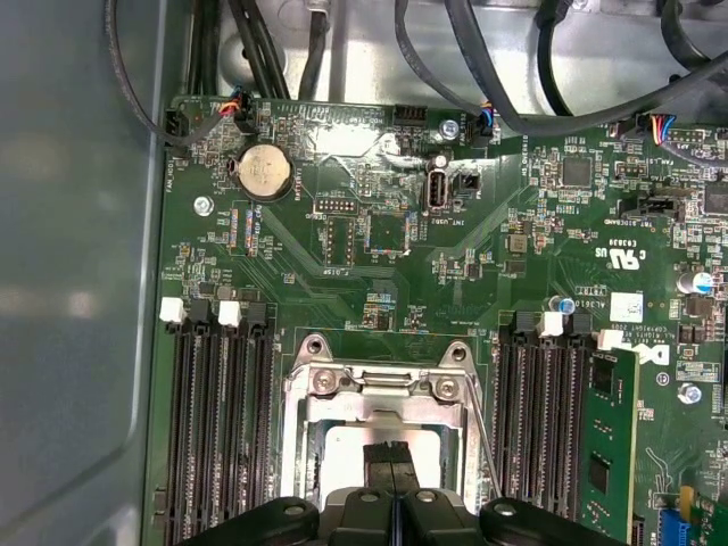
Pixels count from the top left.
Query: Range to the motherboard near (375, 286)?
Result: 17.6 cm.
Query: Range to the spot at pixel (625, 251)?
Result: 17.8 cm.
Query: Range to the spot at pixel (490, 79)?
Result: 13.6 cm.
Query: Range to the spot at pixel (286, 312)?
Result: 17.5 cm.
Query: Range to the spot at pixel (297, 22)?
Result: 19.5 cm.
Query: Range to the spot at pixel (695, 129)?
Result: 18.0 cm.
